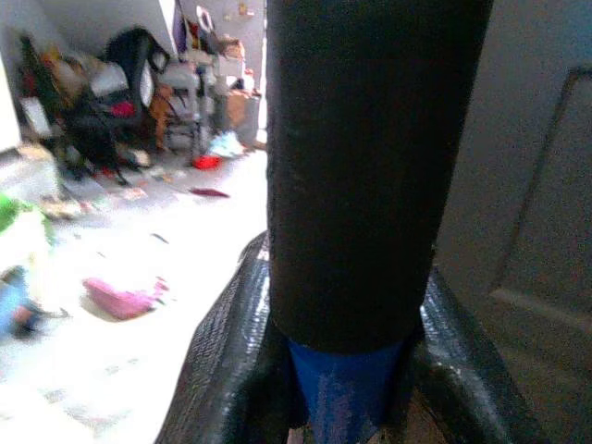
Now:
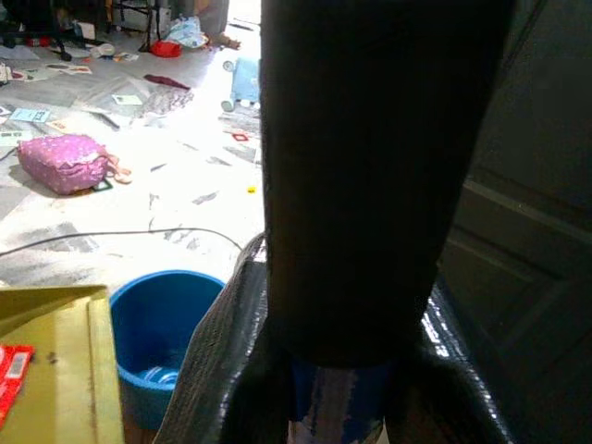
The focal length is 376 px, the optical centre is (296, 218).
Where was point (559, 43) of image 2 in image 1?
[570, 174]
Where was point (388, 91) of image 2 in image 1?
on the gripper
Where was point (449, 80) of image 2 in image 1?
on the gripper
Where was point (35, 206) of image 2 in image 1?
[101, 332]
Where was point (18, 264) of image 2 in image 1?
[84, 397]
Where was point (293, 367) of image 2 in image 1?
on the gripper
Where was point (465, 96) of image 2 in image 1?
on the gripper
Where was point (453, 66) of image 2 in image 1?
on the gripper
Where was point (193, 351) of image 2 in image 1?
on the gripper
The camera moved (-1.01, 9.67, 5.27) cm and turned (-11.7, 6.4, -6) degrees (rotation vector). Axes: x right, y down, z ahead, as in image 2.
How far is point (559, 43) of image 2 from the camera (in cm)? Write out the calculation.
Match in image 1: (570, 174)
Lens distortion: small
Corrected for the turn = (570, 174) rotated by (11.7, -6.4, 6) degrees = (526, 126)
Shift in y = 126 − 43 = 83 px
Pixels from centre = 126 − 218 = -92 px
Depth = (focal length × move down − pixels from centre × move ahead) / shift = (376 × 9.67 − (-92) × 5.27) / 83 = (3635.92 − (-484.84)) / 83 = 4120.76 / 83 = 49.6 cm
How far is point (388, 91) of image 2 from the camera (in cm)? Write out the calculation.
Match in image 1: it moves with the camera, so can't triangulate
Estimated depth ≈ 6.5 cm
